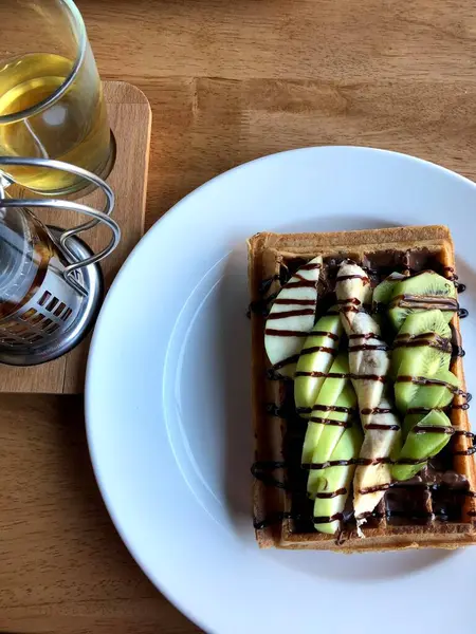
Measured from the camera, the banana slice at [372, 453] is 51.3 cm away.
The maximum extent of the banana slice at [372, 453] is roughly 7.3 cm.
